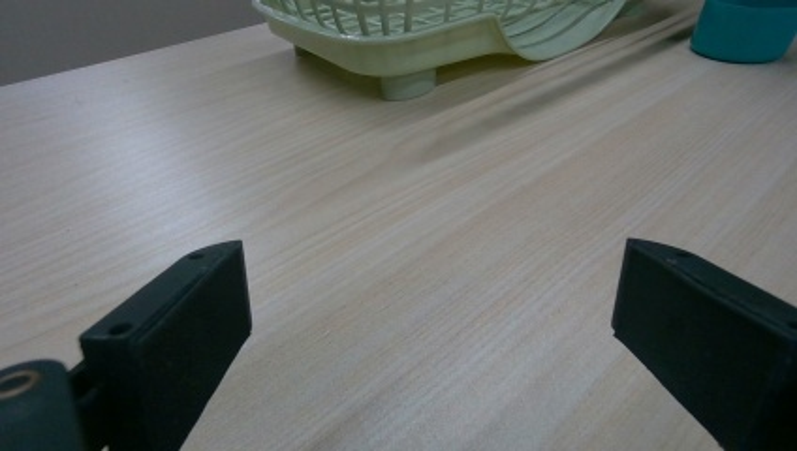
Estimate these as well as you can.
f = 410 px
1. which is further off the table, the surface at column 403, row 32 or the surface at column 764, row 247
The surface at column 403, row 32.
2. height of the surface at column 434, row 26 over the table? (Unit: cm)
About 4.8 cm.
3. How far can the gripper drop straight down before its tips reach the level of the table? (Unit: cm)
About 4.4 cm.
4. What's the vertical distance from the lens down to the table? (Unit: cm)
About 12.5 cm.
